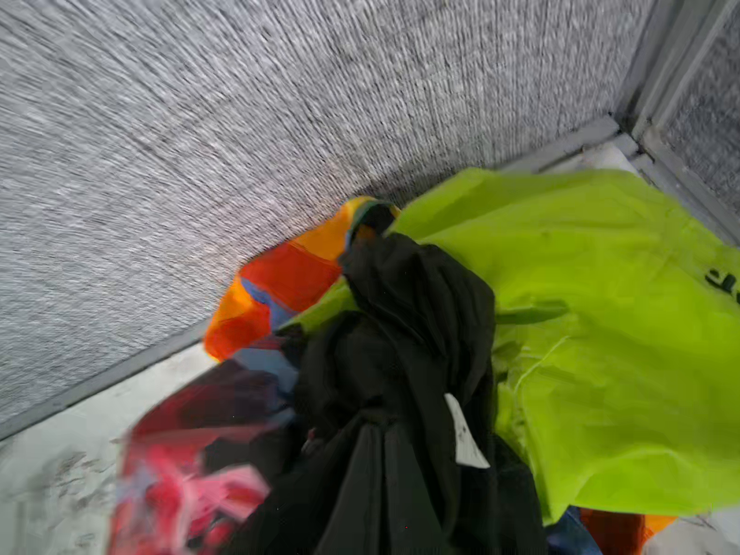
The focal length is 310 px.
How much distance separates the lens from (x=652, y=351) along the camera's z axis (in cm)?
15.4

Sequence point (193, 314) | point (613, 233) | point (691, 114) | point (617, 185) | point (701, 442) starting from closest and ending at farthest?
point (701, 442)
point (613, 233)
point (617, 185)
point (691, 114)
point (193, 314)

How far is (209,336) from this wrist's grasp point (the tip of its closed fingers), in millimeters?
314

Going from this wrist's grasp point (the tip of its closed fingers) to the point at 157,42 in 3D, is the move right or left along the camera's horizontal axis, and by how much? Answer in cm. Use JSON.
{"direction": "left", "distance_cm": 12.5}

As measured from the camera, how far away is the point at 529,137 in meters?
0.304

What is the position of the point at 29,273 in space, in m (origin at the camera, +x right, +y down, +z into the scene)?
(-0.308, -0.004, 0.297)

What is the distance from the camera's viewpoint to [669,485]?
12.9cm

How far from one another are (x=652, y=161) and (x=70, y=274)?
1.922ft

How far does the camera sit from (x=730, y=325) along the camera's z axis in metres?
0.151

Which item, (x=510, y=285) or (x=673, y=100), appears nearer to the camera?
(x=510, y=285)

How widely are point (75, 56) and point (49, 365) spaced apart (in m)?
0.407

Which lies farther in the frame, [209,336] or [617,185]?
[209,336]

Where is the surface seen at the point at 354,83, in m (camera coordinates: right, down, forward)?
(-0.011, -0.132, 0.223)

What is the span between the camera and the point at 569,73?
10.01 inches

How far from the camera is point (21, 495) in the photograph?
0.423 meters

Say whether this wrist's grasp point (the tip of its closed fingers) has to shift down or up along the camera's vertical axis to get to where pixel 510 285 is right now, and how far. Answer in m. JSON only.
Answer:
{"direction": "up", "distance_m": 0.043}

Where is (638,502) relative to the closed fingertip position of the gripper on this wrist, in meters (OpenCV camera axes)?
(0.114, 0.045, 0.037)

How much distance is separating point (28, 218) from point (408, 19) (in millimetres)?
316

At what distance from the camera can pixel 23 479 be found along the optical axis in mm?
432

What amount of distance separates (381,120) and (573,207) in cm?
15.8

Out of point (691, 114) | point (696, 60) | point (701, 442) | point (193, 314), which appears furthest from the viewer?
point (193, 314)

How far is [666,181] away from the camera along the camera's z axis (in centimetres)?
29.2

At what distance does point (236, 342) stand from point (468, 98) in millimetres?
314

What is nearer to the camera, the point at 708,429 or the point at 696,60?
the point at 708,429

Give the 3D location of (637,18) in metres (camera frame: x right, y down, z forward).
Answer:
(0.214, -0.193, 0.230)

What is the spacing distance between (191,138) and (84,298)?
23.2cm

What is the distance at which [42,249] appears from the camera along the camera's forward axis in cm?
28.0
